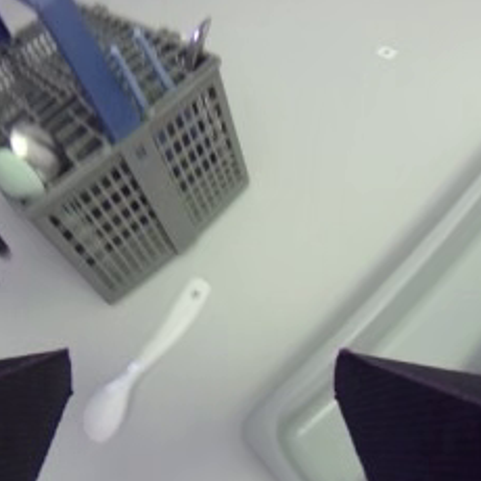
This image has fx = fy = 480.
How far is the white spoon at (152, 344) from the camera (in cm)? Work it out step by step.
Actual size ~ 13.4 cm
Edges: (87, 438), (199, 278)
Apparent size = sqrt((199 - 87)**2 + (438 - 278)**2) = 195 px
Depth = focal length * actual size / apparent size = 480 * 13.4 / 195 = 33.0 cm
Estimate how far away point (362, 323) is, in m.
0.240
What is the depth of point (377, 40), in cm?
43.0
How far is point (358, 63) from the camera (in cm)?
41.6
